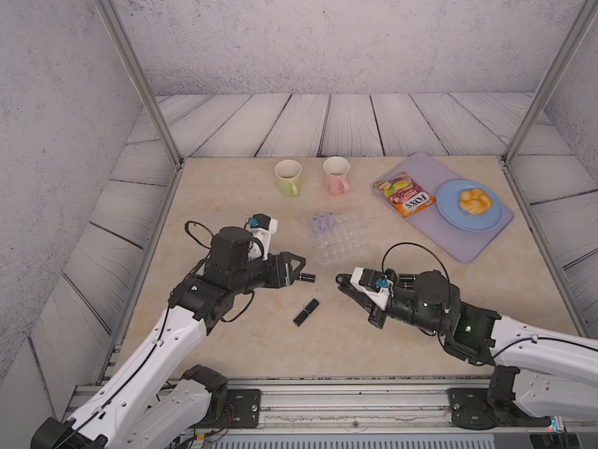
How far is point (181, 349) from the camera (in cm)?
49.7
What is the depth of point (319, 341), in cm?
84.3
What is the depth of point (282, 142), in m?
1.219
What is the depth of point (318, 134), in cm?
119.9
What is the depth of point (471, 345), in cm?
55.4
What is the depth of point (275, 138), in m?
1.205
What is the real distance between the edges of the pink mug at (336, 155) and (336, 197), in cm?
12.8
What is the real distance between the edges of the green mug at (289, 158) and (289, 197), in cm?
12.5
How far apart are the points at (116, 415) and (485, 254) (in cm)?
90.5
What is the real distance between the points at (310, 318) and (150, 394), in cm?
46.4
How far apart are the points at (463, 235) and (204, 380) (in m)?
0.756
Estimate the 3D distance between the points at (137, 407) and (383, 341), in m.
0.561
